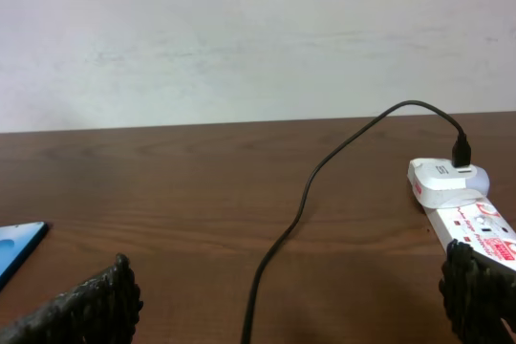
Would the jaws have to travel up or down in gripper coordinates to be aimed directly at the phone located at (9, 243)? down
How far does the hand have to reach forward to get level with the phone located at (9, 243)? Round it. 0.22 meters
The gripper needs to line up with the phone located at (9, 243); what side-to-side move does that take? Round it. left 0.32 meters
